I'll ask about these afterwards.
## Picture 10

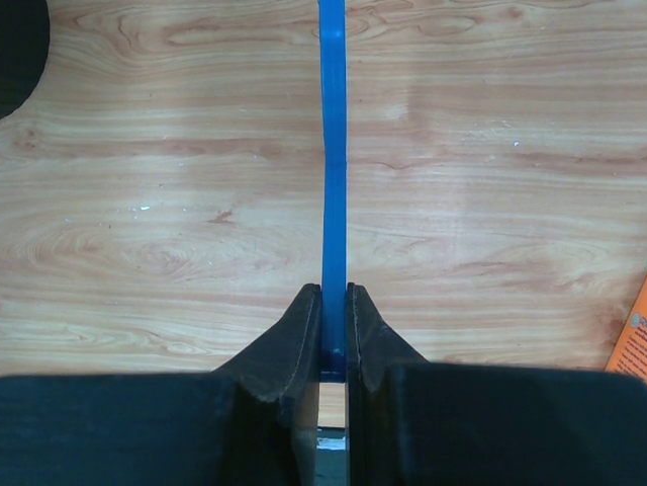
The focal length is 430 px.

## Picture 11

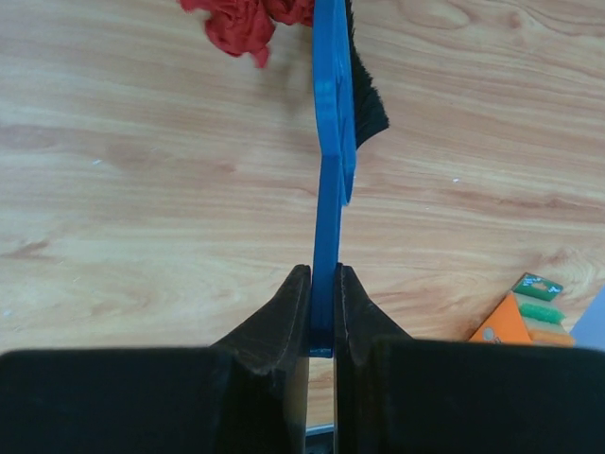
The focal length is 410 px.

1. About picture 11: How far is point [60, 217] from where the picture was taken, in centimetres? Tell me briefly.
I'd say 21.2 cm.
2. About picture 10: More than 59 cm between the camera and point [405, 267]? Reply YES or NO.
NO
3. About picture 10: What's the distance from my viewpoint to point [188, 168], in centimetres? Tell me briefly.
The camera is 39.0 cm from point [188, 168].
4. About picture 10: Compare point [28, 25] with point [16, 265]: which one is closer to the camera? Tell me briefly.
The closer one is point [28, 25].
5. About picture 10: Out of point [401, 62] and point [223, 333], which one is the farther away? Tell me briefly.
That's point [223, 333].
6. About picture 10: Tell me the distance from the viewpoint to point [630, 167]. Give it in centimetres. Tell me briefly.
It's roughly 34.4 cm from the lens.
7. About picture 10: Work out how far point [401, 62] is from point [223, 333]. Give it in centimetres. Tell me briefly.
Best guess: 29.0 cm.
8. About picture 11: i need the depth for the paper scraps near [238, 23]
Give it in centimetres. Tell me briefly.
Somewhere near 18.3 cm.
